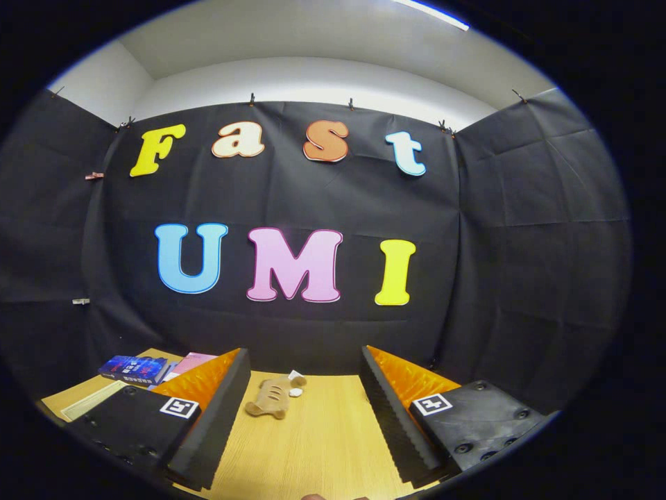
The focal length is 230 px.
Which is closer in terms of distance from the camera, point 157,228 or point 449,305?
point 157,228

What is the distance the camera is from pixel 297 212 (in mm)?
867

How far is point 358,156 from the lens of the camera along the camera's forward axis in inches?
36.99

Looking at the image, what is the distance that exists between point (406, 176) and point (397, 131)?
1.049ft

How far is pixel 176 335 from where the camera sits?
2.511 feet

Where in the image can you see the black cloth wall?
(516, 264)

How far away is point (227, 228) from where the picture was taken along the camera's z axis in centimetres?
82.3

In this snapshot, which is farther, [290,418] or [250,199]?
[250,199]

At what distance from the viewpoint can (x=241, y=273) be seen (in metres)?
0.817

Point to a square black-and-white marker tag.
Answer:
(180,407)

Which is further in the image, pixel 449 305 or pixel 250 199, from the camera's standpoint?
pixel 449 305

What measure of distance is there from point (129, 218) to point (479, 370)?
1.751 m

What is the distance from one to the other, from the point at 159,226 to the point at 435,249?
48.19 inches

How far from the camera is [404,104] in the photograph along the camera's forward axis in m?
1.075

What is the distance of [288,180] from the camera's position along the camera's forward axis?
87.0 centimetres

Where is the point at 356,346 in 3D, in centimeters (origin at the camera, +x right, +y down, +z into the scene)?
(10.5, 45.5, 86.0)

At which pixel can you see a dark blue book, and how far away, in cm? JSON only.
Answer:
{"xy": [134, 369], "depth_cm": 43.7}

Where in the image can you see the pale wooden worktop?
(315, 444)

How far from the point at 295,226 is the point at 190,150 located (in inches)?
26.59

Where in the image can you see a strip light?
(432, 12)

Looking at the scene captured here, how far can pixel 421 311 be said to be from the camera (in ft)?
3.025

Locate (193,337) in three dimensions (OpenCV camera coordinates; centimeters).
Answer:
(-58.6, 42.8, 77.4)

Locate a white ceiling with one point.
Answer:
(301,42)
